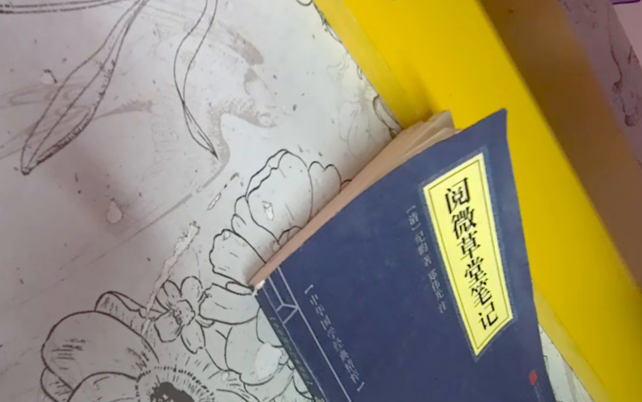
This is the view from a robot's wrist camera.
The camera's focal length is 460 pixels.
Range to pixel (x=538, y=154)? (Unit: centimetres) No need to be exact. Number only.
35
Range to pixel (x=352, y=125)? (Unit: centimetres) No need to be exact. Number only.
23
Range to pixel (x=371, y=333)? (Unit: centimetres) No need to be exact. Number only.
21
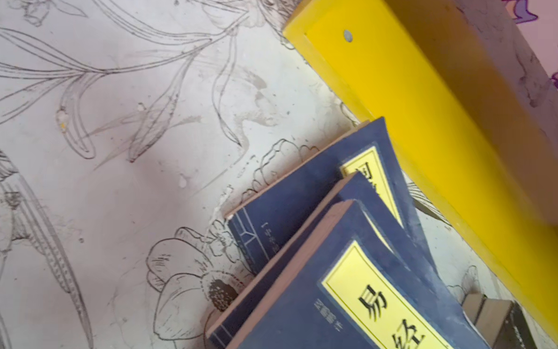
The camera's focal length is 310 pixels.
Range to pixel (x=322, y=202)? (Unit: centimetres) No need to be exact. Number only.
21
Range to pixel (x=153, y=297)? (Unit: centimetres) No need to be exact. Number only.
15
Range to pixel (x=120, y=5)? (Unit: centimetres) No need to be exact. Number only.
17
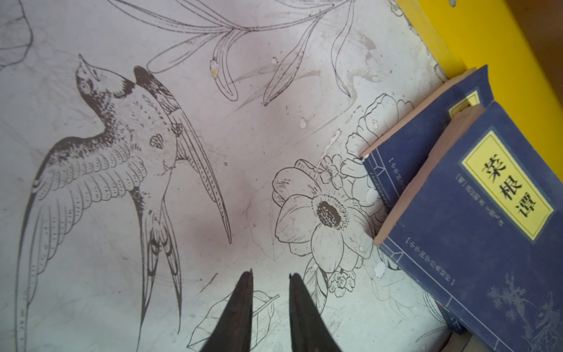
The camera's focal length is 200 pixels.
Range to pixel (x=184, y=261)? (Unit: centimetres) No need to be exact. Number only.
12
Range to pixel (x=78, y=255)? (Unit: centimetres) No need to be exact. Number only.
10
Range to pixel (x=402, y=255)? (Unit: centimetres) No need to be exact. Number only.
14
